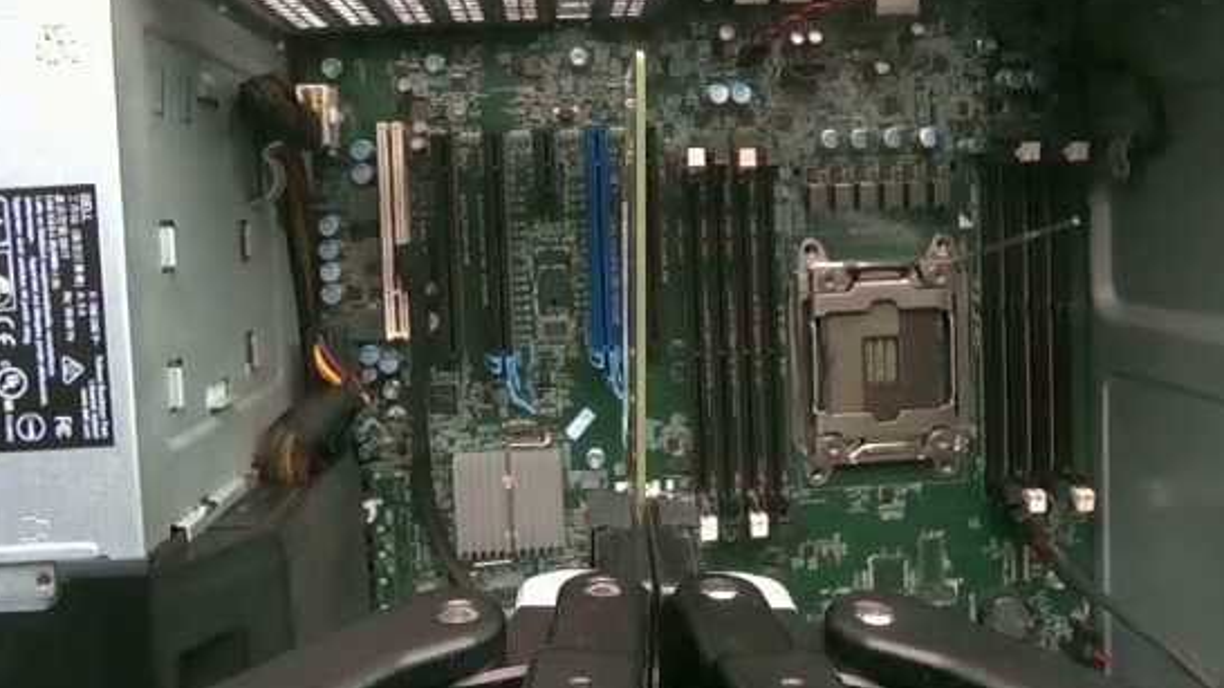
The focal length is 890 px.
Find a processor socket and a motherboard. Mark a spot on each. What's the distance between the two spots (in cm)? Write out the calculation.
Processor socket: at (877, 366), depth ≈ 36.6 cm
Motherboard: at (852, 180), depth ≈ 36.6 cm
Gap in the image plane ≈ 7.8 cm
Depth gap = 36.6 − 36.6 = 0.0 cm
Distance = √(gap in the image plane² + depth gap²) = √(7.8² + 0.0²) = 7.8 cm
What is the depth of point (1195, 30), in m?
0.306
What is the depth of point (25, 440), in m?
0.214
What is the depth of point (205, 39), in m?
0.272
